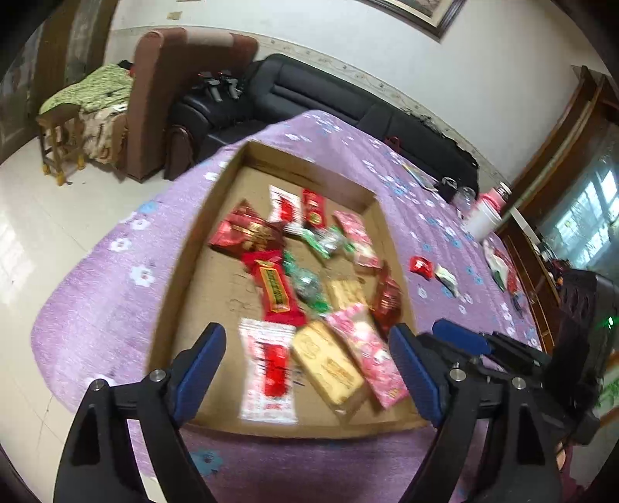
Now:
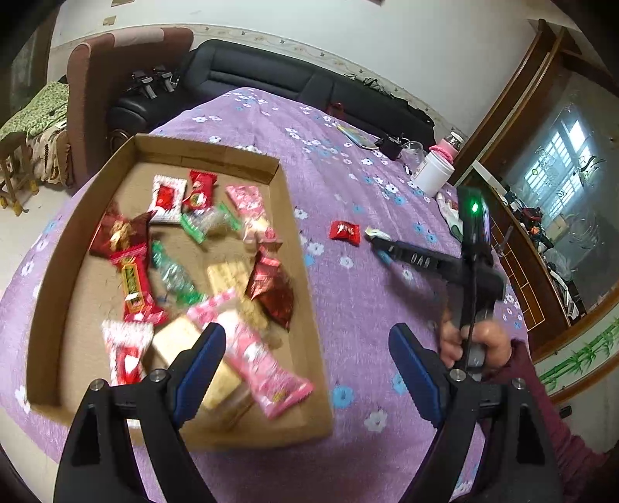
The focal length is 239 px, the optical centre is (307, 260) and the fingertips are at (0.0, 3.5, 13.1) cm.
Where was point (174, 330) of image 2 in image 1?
[312, 334]
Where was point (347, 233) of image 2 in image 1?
[424, 269]
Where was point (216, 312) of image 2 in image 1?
[351, 322]
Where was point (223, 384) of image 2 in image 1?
[350, 382]
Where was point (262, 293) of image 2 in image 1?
[387, 310]
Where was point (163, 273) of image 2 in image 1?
[297, 281]
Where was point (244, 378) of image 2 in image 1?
[369, 377]
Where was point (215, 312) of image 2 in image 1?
[351, 322]
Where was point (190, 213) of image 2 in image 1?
[311, 230]
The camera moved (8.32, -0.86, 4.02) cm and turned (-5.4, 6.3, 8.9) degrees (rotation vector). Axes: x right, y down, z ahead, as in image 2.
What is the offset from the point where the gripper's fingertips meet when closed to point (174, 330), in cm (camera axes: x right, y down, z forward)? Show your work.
In image 1: (312, 334)
Lens distortion: too large to triangulate
Depth ≈ 14.1 cm
Right of the camera ≈ -9.2 cm
Down from the camera ≈ 4.9 cm
From the fingertips = (right, down, depth) - fingertips = (-9.2, 4.9, 14.1) - (0.0, 3.5, 13.1) = (-9.2, 1.4, 1.0) cm
Would the fingertips close on that exact spot? no
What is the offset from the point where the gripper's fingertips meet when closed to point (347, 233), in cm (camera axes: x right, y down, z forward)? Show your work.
In image 1: (424, 269)
Lens distortion: too large to triangulate
Depth ≈ 29.6 cm
Right of the camera = (x - centre x) × depth / focal length = (347 - 307) × 29.6 / 239 = 5.0 cm
Down from the camera = (y - centre y) × depth / focal length = (233 - 260) × 29.6 / 239 = -3.3 cm
From the fingertips = (right, down, depth) - fingertips = (5.0, -3.3, 29.6) - (0.0, 3.5, 13.1) = (5.0, -6.8, 16.5) cm
Would the fingertips close on that exact spot? no
